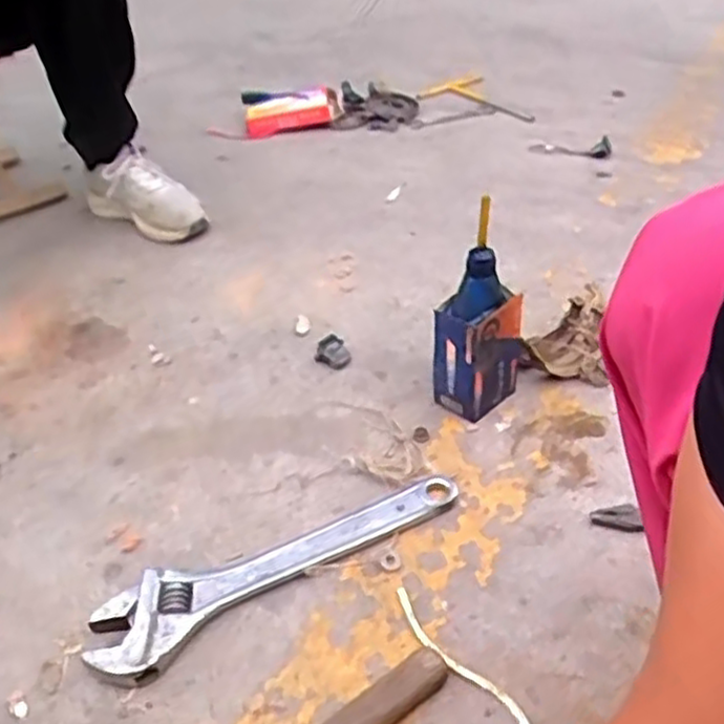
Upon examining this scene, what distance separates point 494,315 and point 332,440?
0.715 ft

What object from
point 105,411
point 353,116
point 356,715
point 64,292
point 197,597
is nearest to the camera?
point 356,715

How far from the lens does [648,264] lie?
1.190 feet

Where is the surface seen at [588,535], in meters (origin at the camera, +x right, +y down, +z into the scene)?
(0.213, 0.163, 0.720)

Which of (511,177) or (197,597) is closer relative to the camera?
(197,597)

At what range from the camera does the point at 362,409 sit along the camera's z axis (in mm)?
868

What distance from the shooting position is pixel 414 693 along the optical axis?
0.595m

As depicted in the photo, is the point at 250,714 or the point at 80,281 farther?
the point at 80,281

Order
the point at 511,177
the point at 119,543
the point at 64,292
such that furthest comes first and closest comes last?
the point at 511,177 > the point at 64,292 > the point at 119,543

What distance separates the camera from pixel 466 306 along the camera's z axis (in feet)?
2.580

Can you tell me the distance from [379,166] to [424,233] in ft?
0.869

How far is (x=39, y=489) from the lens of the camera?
81.0 centimetres

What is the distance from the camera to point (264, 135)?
156.2cm

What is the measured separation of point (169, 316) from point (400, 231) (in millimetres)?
391

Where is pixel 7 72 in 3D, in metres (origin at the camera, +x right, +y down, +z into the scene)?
(-0.842, -0.687, 1.819)

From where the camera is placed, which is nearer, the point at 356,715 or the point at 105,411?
the point at 356,715

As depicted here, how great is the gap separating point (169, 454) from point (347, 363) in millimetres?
235

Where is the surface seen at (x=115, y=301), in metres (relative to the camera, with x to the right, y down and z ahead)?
(-0.350, -0.086, 1.087)

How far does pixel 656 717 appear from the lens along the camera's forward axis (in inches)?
11.56

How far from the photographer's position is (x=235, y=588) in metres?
0.683

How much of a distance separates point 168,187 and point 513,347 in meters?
0.682

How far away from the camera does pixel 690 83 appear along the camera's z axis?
5.338ft

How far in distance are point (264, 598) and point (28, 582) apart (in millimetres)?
231
